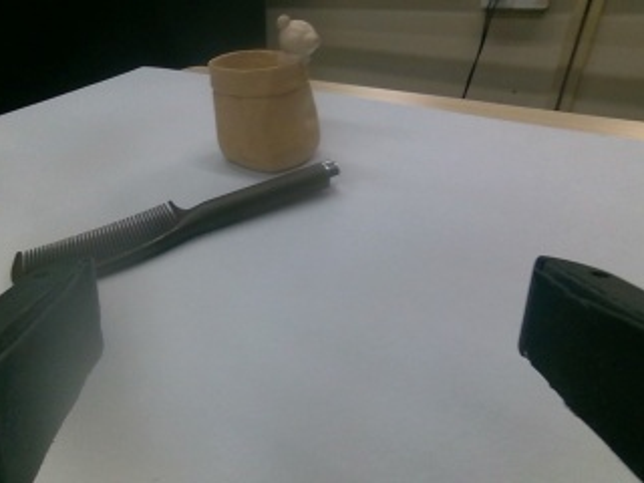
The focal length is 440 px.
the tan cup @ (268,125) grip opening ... 2.9 inches
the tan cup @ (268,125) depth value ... 12.6 inches
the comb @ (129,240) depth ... 10.8 inches
